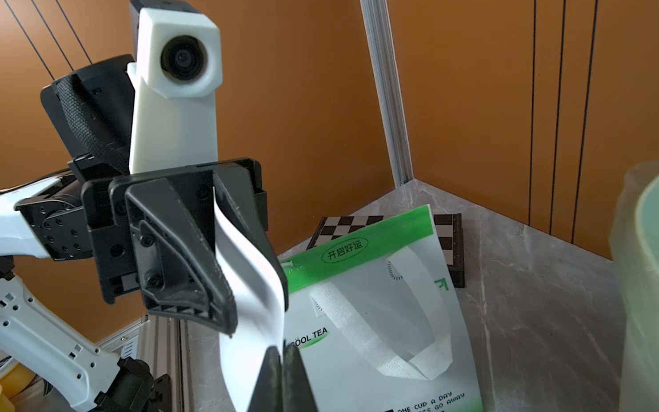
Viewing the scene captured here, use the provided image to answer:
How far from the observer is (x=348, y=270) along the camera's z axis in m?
0.315

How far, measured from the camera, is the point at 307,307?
0.316m

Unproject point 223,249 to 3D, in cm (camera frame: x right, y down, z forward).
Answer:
(-5.2, 2.0, 14.0)

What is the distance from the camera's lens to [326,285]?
31.1 centimetres

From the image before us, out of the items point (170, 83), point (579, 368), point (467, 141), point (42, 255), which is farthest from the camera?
point (467, 141)

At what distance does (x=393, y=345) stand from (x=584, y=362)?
0.967 ft

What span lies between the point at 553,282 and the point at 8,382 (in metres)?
1.081

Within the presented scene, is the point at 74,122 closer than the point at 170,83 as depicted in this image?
No

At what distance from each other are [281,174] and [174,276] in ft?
2.081

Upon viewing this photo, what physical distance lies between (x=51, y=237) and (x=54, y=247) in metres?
0.010

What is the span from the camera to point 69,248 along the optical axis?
0.689 feet

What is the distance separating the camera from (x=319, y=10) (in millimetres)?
672

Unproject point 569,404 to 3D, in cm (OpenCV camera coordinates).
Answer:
(27.9, 21.9, 41.7)

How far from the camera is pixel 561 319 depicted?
1.640 ft

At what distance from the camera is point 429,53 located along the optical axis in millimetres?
683

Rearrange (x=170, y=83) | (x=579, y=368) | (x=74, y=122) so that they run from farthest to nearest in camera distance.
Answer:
(x=579, y=368), (x=74, y=122), (x=170, y=83)

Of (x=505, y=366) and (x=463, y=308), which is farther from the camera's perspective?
(x=463, y=308)

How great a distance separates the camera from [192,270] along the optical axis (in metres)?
0.109

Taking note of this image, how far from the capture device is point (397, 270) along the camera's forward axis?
0.312 metres

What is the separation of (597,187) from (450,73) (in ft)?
1.013

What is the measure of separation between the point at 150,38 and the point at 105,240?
0.099 metres

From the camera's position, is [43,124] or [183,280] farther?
[43,124]

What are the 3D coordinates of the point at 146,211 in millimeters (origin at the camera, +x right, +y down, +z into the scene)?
(-80, 2, 120)
